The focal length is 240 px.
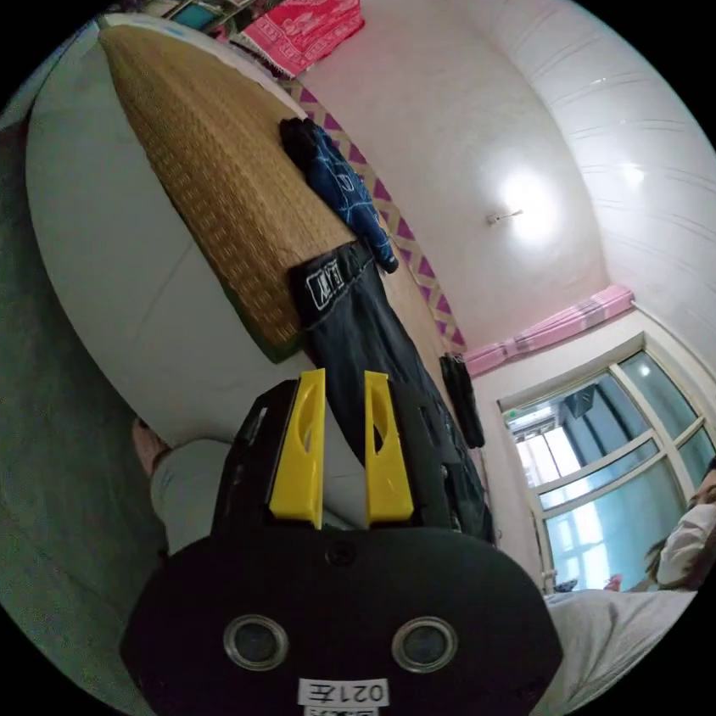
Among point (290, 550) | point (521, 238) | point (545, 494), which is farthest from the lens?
point (521, 238)

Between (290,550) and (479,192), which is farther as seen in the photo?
(479,192)

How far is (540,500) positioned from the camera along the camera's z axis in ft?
5.131

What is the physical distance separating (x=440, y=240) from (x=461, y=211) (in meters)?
0.420

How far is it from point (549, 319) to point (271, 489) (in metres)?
3.537

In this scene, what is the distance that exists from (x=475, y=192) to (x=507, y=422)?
2.549 m

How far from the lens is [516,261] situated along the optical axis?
238.7cm

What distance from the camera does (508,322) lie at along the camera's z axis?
280.2 cm

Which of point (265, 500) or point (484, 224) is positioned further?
point (484, 224)

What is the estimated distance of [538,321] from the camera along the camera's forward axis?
266.1 cm

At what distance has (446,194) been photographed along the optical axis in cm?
221.5

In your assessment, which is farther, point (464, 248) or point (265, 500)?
point (464, 248)

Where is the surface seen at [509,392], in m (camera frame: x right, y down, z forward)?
(1.752, 0.375, 2.434)

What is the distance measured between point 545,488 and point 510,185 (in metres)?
3.133

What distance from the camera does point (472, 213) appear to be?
225.0 cm

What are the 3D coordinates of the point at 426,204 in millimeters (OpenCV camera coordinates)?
(774, -1730, 2327)

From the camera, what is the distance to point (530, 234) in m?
2.168

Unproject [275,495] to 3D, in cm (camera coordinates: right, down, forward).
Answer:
(-2.5, 4.1, 6.2)

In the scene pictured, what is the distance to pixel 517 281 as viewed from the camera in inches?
98.27

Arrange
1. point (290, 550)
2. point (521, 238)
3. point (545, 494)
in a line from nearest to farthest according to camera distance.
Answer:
point (290, 550) < point (545, 494) < point (521, 238)

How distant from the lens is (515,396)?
2394mm

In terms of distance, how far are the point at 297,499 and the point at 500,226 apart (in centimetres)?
314.2

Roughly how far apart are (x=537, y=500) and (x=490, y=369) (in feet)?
5.619
